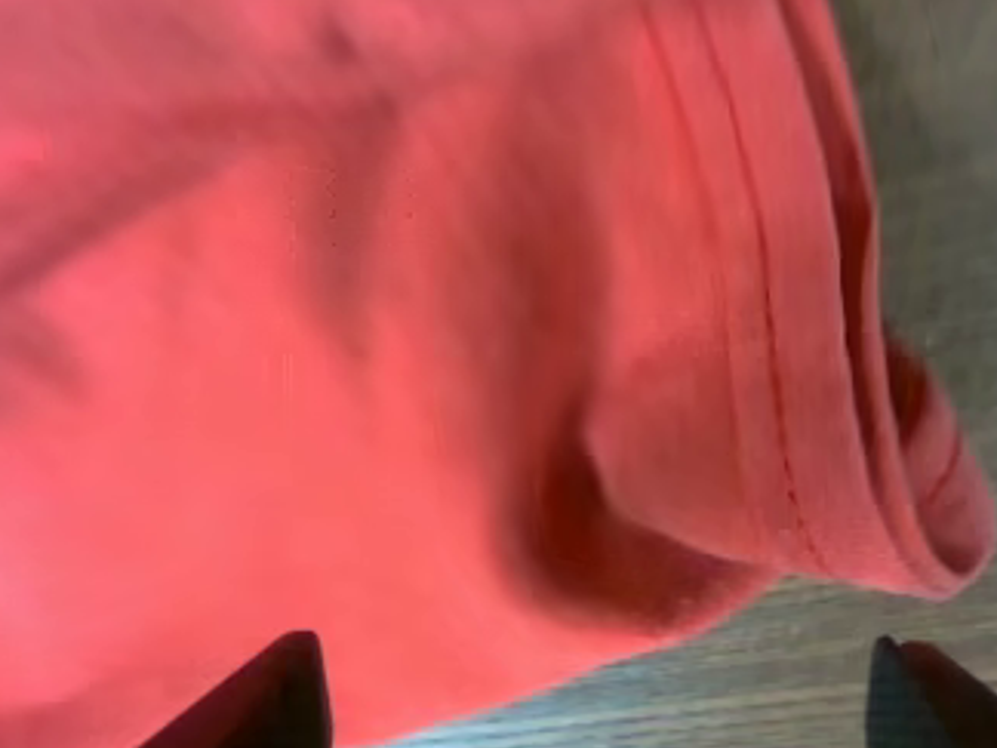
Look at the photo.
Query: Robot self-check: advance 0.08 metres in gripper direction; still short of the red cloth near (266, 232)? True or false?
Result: False
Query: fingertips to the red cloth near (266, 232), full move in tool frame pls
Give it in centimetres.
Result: Using the gripper's own axes, the move from the fingertips to the red cloth near (266, 232) is 5 centimetres left, 3 centimetres up and 5 centimetres forward.
